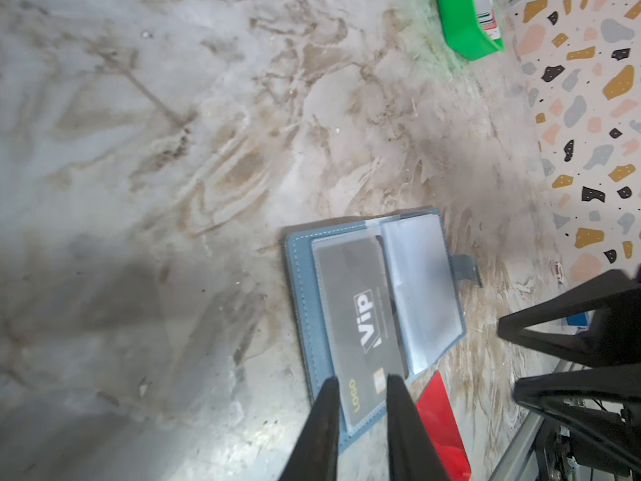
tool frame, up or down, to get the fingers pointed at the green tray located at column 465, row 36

up

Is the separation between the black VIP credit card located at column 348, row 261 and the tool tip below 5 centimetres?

no

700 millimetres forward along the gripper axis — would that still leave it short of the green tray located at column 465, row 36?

no

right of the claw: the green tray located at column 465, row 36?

yes

